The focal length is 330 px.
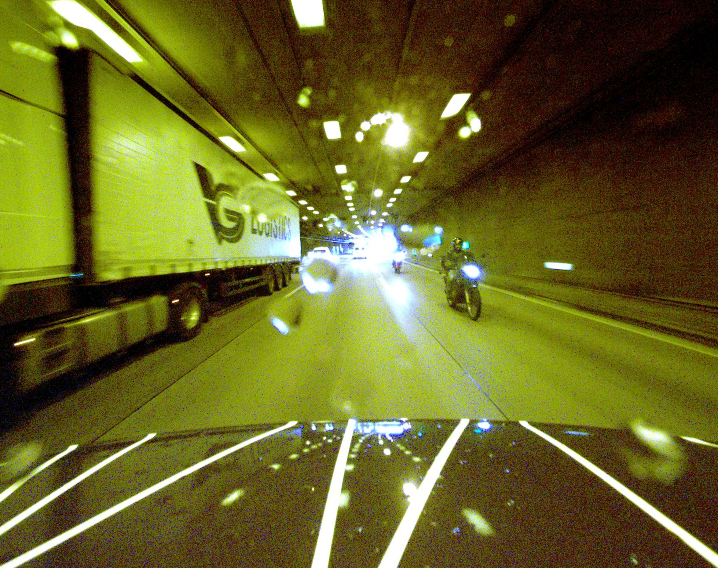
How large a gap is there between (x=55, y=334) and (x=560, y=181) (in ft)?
38.7

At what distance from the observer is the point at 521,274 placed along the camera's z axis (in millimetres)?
13054

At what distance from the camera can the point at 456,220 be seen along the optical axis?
68.8ft

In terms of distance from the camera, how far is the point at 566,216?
9.85 metres

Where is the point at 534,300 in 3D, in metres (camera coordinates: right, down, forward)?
(5.08, 0.43, 9.84)

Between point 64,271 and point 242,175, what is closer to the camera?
point 64,271

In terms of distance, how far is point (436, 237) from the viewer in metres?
27.3

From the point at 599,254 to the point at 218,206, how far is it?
944cm

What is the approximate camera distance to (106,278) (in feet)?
12.4

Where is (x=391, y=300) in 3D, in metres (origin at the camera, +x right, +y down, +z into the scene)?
(1.02, 0.48, 10.48)

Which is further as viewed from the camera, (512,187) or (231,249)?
(512,187)

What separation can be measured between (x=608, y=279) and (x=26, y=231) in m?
10.9

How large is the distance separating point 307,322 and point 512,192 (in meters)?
9.98

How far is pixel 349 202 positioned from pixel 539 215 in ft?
51.3

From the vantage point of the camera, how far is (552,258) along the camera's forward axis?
10890 mm

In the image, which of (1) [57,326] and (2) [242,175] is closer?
(1) [57,326]

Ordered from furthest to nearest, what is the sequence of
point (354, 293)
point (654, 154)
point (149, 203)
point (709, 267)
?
point (354, 293), point (654, 154), point (709, 267), point (149, 203)

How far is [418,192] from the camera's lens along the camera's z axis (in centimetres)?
2231

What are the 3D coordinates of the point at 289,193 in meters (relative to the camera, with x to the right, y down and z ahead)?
(-3.89, -5.04, 18.13)

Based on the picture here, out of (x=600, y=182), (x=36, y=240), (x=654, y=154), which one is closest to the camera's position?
(x=36, y=240)

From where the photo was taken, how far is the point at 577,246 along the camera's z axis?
9.54 meters

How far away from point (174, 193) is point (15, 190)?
8.29ft

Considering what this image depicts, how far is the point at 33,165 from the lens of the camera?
2969 mm
